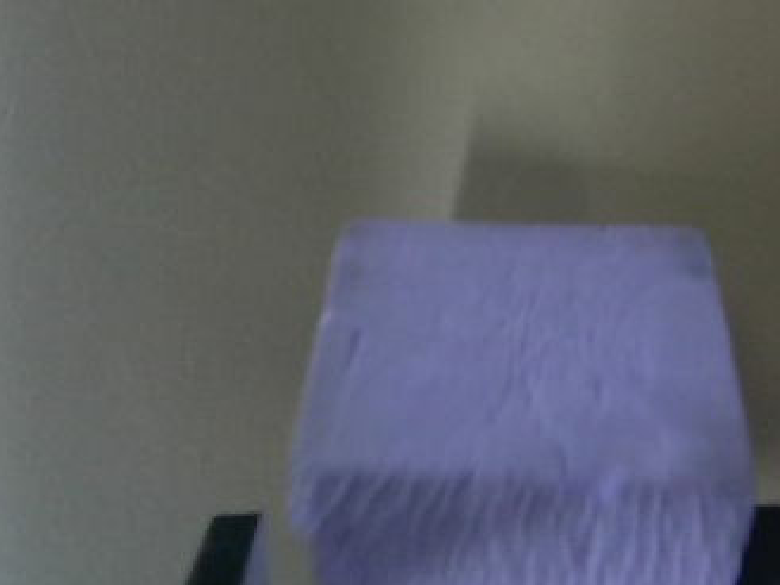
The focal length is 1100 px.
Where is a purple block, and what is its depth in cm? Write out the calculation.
Pixel: (519, 491)
Edges: (296, 473), (750, 473)
Span in the image = 750 − 296 = 454 px
True span ≈ 5.6 cm
Distance = focal length × true span ÷ span in the image = 1100 × 5.6 ÷ 454 = 13.6 cm
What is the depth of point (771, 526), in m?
0.14
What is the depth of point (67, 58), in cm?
22.7
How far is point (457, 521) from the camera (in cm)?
13.7
